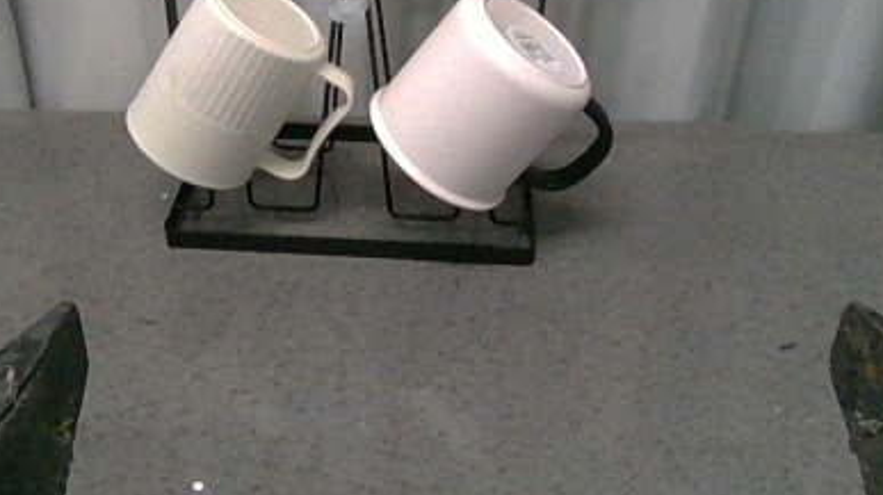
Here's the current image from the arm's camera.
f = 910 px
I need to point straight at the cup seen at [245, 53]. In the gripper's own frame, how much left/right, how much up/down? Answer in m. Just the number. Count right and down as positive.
(-0.071, 0.134)
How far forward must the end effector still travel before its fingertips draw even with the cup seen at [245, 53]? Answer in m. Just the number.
0.346
